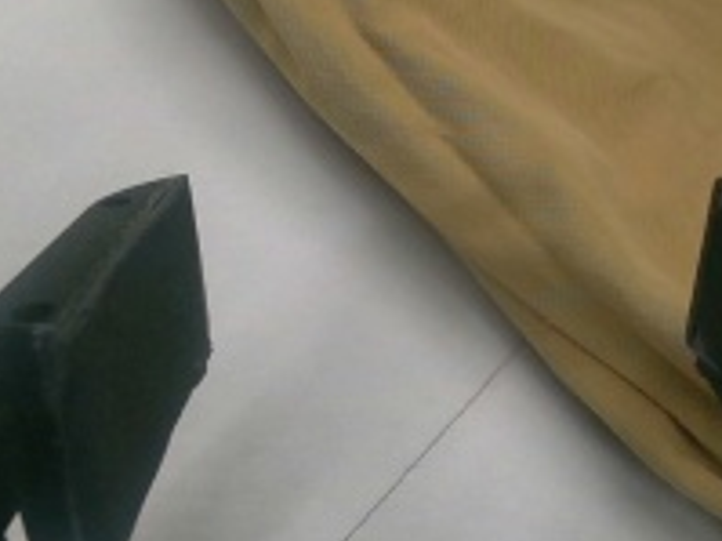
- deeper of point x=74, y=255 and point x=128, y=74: point x=128, y=74
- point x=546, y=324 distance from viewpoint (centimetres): 15.7
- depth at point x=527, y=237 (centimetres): 15.1
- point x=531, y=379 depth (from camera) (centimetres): 15.6
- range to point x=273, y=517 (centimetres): 13.6
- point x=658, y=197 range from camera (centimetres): 17.3
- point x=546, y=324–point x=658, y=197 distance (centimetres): 4.2
